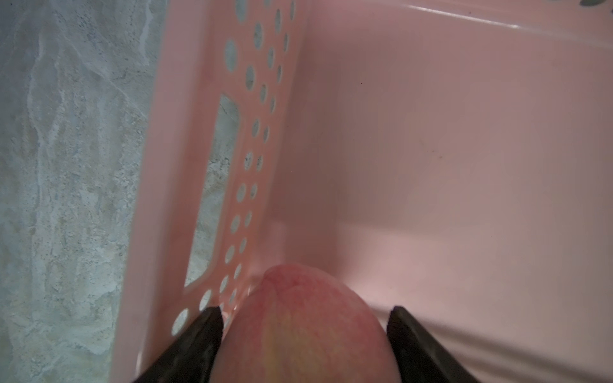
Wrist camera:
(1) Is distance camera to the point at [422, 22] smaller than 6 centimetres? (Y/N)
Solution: N.
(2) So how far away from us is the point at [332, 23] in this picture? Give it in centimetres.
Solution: Close to 13 centimetres.
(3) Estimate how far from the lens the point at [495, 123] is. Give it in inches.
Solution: The camera is 5 inches from the point at [495, 123].
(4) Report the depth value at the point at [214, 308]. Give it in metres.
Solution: 0.09 metres.
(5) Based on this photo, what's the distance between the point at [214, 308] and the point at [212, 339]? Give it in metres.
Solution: Roughly 0.01 metres.
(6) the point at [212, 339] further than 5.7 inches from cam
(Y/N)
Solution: N.
